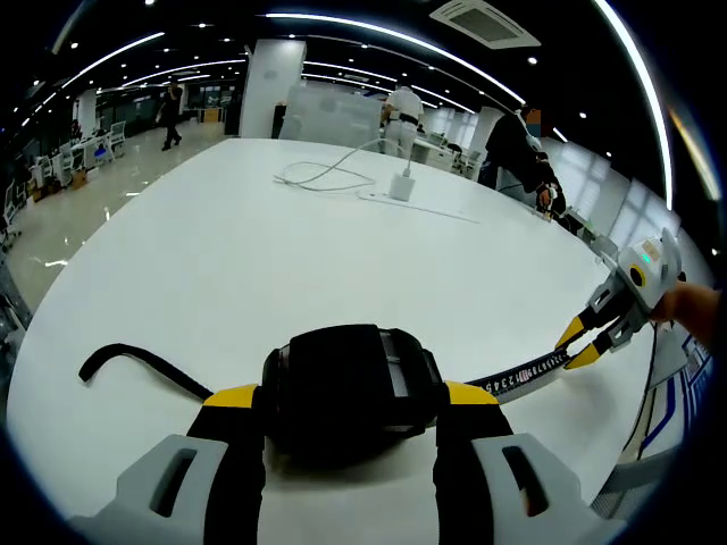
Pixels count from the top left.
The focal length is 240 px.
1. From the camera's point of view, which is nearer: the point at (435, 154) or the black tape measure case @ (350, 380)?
The black tape measure case @ (350, 380).
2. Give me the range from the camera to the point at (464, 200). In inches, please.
26.3 inches.
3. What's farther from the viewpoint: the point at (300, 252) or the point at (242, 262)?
The point at (300, 252).
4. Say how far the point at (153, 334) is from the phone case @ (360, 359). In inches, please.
No phone case visible.
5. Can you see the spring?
Nope.
